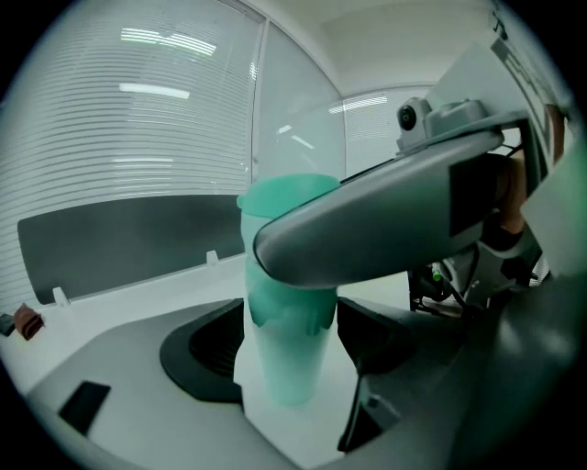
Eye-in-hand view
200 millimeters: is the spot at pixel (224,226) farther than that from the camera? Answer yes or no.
yes
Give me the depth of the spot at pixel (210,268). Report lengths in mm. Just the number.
432
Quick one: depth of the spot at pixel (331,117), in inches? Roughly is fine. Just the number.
43
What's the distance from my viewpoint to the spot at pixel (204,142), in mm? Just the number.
396
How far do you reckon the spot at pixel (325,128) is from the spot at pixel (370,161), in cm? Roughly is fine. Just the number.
64
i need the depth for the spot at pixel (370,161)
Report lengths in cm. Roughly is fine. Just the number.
130
